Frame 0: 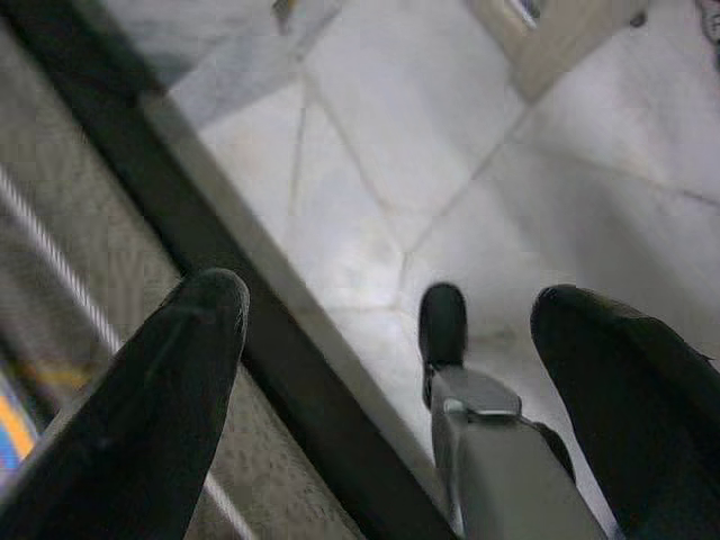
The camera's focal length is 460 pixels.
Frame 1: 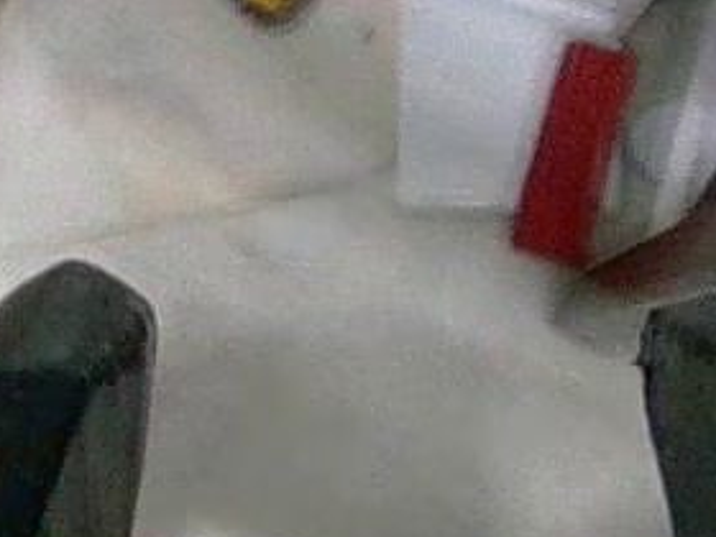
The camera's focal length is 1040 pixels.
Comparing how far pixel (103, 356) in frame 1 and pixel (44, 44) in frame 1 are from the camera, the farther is pixel (44, 44) in frame 1.
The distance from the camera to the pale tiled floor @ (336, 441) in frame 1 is 67.0 centimetres.
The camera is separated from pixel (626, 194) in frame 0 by 61.5 centimetres.
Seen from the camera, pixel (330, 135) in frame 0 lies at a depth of 67.0 centimetres.
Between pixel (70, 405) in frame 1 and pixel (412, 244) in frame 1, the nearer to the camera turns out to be pixel (70, 405) in frame 1.
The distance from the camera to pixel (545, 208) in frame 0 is 62.9 centimetres.
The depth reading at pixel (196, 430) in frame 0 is 7.5 centimetres.
